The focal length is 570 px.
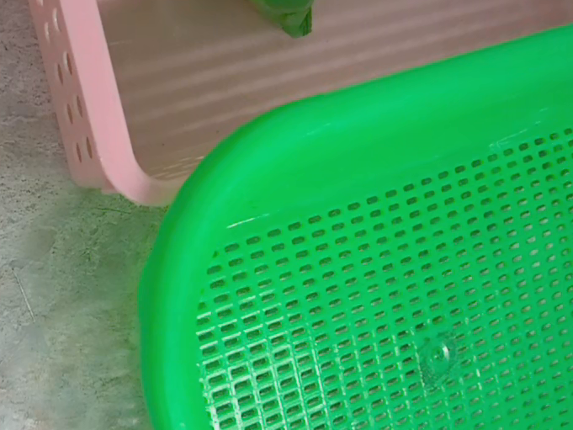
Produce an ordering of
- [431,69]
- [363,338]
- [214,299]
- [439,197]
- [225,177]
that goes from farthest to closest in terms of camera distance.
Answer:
1. [439,197]
2. [363,338]
3. [214,299]
4. [431,69]
5. [225,177]

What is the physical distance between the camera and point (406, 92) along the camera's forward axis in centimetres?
19.2

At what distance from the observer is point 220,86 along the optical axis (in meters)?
0.268

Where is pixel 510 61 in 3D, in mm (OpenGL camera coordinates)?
(62, 44, -209)

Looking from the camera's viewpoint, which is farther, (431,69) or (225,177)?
(431,69)

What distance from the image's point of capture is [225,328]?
0.267 meters

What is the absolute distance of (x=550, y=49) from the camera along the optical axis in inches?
8.55

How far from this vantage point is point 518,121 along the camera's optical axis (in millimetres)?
360

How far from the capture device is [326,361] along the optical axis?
0.295 m

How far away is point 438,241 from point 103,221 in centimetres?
17.7

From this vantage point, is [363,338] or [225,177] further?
[363,338]

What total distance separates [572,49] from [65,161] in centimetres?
17.3

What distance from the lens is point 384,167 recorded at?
308mm

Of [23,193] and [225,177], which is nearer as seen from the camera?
[225,177]

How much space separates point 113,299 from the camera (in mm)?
237

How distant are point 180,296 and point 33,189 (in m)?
0.102

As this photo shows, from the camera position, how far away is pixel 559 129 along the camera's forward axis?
1.256ft

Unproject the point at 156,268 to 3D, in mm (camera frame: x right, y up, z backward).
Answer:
(-34, -14, -152)

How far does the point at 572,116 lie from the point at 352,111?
0.241m

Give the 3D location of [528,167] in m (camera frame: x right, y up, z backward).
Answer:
(0.118, 0.024, -0.371)

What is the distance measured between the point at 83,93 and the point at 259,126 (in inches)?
1.98

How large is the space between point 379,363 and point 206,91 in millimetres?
151

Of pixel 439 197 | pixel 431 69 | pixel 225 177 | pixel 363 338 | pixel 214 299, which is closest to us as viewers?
pixel 225 177
